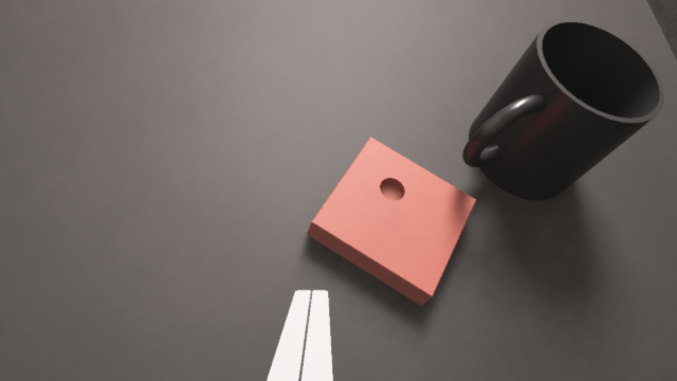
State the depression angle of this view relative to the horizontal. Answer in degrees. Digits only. 57
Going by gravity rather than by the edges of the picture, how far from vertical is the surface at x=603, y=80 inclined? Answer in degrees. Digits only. 0
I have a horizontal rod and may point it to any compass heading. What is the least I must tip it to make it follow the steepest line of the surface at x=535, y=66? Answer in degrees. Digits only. 89
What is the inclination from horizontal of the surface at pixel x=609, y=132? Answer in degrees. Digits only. 90
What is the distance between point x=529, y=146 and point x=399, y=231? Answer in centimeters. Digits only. 9
